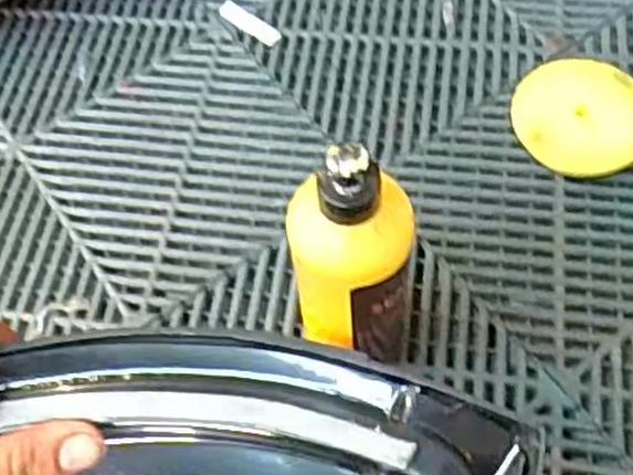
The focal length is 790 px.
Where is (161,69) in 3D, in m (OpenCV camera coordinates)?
(-0.129, -0.140, 0.655)

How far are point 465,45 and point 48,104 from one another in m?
0.35

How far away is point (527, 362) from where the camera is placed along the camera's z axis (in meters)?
0.52

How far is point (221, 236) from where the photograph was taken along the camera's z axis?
0.58 meters

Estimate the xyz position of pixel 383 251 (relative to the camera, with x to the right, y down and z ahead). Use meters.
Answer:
(0.033, 0.007, 0.392)

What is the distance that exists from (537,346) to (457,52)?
0.26 metres

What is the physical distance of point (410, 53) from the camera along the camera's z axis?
65.3 cm

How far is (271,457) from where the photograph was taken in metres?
0.31

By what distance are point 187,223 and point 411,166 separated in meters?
0.17

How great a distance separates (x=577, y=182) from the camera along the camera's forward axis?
58.5cm

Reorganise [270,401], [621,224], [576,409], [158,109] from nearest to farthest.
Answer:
[270,401], [576,409], [621,224], [158,109]

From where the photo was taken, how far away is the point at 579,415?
1.655ft

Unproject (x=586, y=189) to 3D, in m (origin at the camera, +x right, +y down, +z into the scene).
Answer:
(0.198, -0.035, 0.582)

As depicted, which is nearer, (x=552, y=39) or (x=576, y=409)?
(x=576, y=409)

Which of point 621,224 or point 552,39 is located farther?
point 552,39

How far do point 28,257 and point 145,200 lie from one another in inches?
3.73

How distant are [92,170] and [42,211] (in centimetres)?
4.9

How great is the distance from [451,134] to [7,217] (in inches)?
13.63

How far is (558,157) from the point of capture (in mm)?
577

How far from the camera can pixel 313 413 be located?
29.7cm

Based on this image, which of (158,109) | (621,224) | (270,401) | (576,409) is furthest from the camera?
(158,109)

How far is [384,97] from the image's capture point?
0.63 meters
